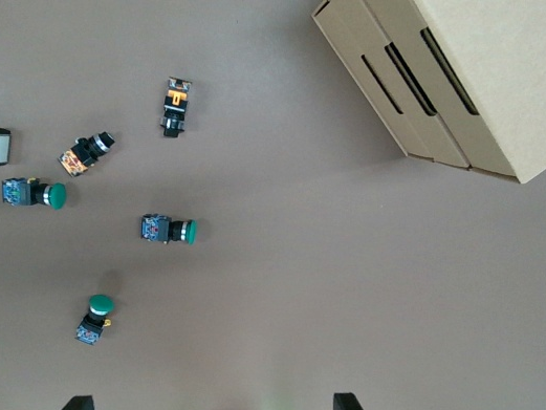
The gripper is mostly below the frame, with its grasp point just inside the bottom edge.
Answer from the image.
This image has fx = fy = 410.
Robot, is the cardboard box at (467, 79) under 44 centimetres from your finger tips? Return JSON.
Answer:
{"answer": true}
